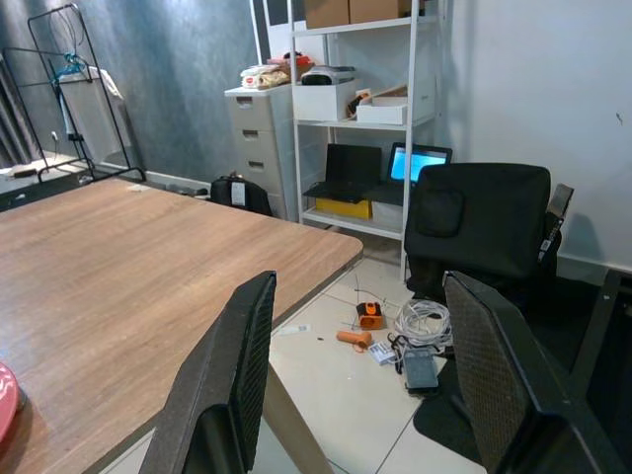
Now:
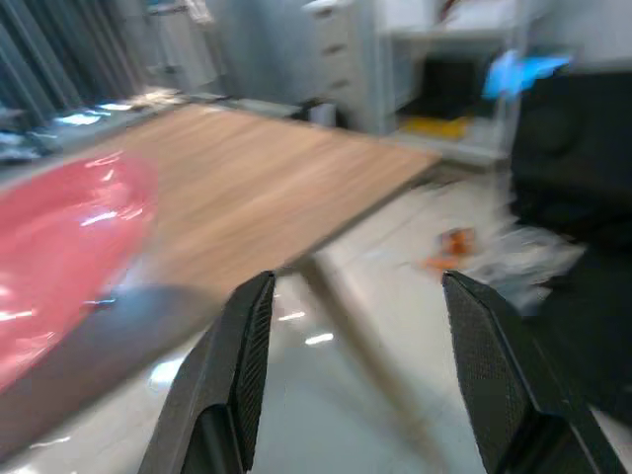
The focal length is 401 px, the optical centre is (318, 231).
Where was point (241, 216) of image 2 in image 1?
[179, 303]
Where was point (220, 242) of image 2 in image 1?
[159, 331]
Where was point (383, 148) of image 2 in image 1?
[313, 236]
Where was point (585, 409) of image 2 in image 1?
on the gripper
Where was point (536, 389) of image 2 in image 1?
on the gripper
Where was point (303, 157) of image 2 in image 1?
[237, 242]
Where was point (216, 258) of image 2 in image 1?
[156, 349]
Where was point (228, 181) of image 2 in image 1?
[159, 265]
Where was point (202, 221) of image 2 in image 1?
[136, 309]
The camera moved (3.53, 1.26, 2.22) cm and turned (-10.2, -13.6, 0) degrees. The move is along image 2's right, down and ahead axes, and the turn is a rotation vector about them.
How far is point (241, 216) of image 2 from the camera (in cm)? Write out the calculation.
Match in image 1: (179, 303)
Lens distortion: small
Without the rotation = (179, 303) rotated by (10.2, 13.6, 0) degrees = (281, 229)
Disparity in x = 281 − 241 = 40 px
Pixels from centre = 281 − 318 = -37 px
Depth = (focal length × move right − pixels from centre × move ahead) ÷ disparity = (401 × 3.53 − (-37) × 2.22) ÷ 40 = (1415.53 − (-82.14)) ÷ 40 = 1497.67 ÷ 40 = 37.4 cm
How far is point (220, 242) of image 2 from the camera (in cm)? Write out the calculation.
Match in image 1: (159, 331)
Lens distortion: small
Without the rotation = (159, 331) rotated by (10.2, 13.6, 0) degrees = (264, 254)
Disparity in x = 264 − 220 = 44 px
Pixels from centre = 264 − 318 = -54 px
Depth = (focal length × move right − pixels from centre × move ahead) ÷ disparity = (401 × 3.53 − (-54) × 2.22) ÷ 44 = (1415.53 − (-119.88)) ÷ 44 = 1535.41 ÷ 44 = 34.9 cm
